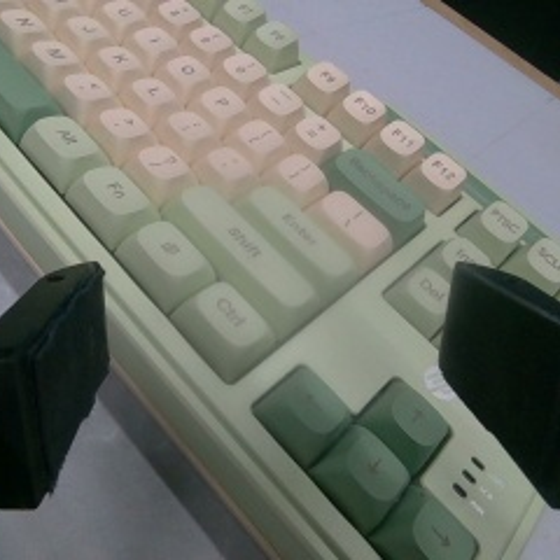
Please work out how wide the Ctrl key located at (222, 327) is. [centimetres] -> 2.2
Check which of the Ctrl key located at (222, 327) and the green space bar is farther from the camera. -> green space bar
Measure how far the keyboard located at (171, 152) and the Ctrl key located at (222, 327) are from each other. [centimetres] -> 6.0
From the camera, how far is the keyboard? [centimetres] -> 15.3
